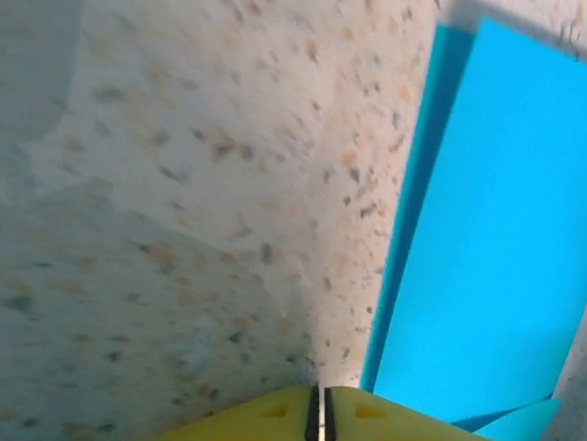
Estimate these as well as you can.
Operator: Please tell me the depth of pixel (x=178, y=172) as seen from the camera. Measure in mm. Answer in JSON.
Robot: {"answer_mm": 66}
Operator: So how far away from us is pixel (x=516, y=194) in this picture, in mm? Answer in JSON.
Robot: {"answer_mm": 108}
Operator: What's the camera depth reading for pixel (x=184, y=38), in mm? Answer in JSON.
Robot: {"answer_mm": 62}
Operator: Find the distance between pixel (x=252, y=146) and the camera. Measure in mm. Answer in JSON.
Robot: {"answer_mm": 71}
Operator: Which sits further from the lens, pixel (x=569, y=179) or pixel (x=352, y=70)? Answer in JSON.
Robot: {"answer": "pixel (x=569, y=179)"}
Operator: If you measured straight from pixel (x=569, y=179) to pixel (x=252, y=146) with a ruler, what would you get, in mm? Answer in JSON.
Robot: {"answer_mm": 91}
